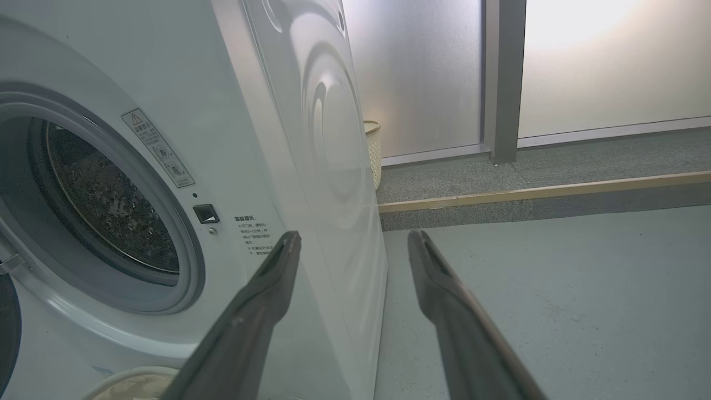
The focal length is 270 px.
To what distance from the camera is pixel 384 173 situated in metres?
1.214

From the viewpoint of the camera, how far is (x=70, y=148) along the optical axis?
44.3cm

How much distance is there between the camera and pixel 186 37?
18.9 cm

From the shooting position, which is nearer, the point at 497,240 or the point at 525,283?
the point at 525,283

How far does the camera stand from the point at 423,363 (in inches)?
22.94

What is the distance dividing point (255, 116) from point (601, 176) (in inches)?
42.59

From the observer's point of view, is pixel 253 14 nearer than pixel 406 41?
Yes

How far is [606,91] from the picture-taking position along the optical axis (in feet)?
3.328

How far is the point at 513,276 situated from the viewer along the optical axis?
2.429 ft

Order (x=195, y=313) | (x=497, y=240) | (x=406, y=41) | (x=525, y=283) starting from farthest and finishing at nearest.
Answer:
(x=406, y=41), (x=497, y=240), (x=525, y=283), (x=195, y=313)

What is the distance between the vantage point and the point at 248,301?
7.4cm

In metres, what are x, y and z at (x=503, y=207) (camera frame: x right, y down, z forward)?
(0.513, 0.028, 0.921)

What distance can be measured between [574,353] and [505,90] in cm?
81.2

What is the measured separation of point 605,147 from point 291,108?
1.280 meters

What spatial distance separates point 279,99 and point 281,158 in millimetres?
54

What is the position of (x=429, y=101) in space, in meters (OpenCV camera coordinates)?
(0.319, -0.405, 1.131)

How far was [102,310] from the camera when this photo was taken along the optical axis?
17.55 inches

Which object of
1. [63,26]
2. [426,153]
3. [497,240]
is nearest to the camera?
[63,26]

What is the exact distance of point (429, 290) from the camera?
0.084 metres

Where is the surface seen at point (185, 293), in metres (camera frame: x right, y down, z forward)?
(-0.225, 0.127, 0.367)

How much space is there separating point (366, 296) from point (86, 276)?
46.5 cm

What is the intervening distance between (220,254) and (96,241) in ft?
1.073

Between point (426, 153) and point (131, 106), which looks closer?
point (131, 106)
